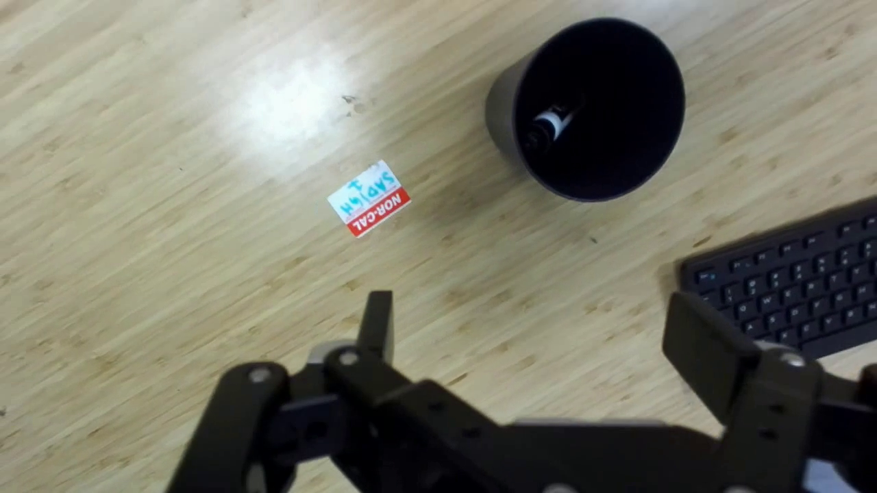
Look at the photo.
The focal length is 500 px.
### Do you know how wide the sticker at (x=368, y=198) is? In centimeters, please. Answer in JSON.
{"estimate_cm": 5.2}

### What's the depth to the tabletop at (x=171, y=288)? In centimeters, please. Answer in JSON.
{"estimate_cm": 37.1}

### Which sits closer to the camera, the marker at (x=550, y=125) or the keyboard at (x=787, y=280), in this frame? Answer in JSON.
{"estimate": "marker"}

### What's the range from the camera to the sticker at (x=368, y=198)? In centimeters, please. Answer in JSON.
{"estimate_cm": 36.8}

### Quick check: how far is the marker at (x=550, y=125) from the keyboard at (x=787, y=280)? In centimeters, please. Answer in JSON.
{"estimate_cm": 28.0}

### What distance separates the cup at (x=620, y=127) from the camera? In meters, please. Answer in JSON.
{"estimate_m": 0.297}

